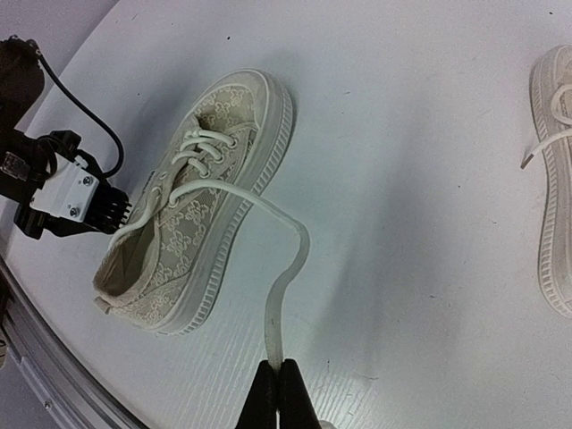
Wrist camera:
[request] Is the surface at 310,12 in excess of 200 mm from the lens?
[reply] Yes.
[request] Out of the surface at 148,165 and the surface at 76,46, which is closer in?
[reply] The surface at 148,165.
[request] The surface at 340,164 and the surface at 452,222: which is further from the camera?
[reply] The surface at 340,164.
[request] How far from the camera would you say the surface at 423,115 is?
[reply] About 246 mm.
